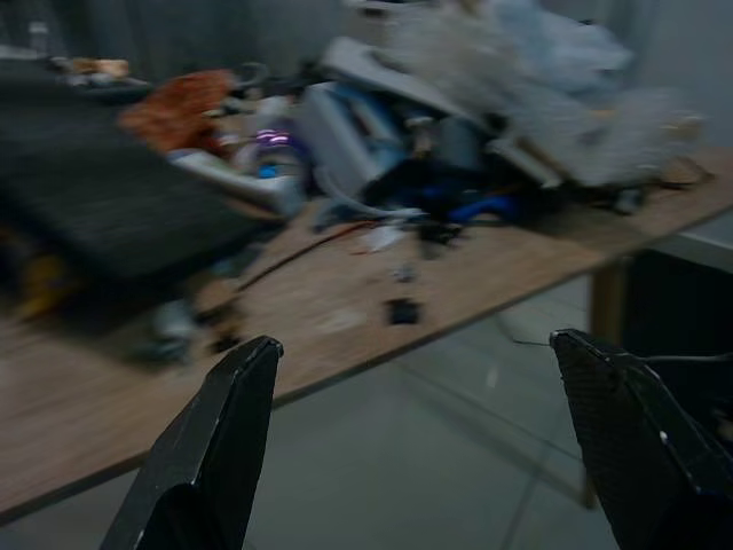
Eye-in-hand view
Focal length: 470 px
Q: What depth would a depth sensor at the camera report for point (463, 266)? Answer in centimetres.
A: 32.7 cm
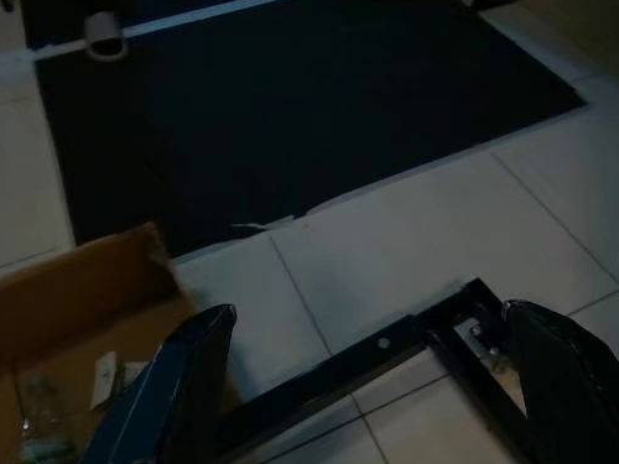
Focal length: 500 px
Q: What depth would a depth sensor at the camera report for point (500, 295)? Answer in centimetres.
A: 89.7 cm
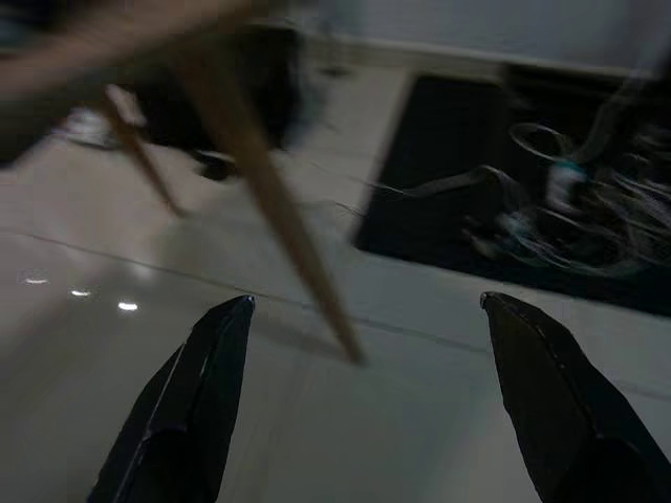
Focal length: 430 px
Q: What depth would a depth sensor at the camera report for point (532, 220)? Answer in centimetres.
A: 103.6 cm
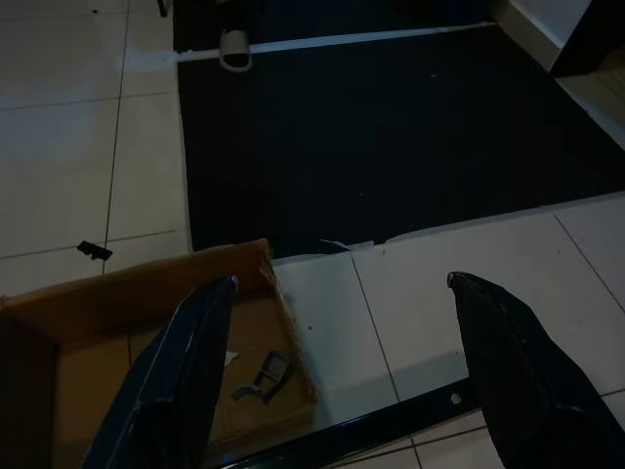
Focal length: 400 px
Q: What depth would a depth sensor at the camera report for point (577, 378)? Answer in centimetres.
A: 7.1 cm
